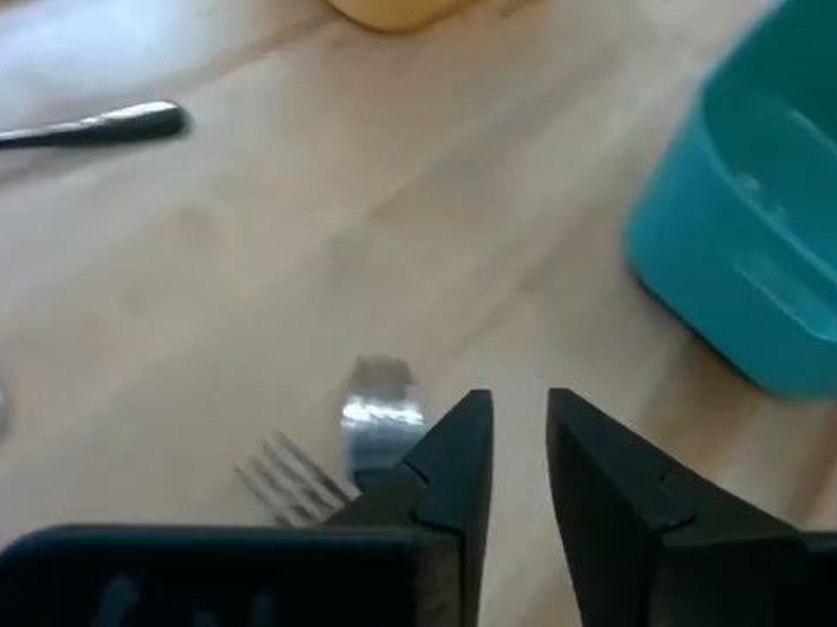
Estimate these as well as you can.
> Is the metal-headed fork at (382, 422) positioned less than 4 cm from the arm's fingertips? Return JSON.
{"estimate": false}
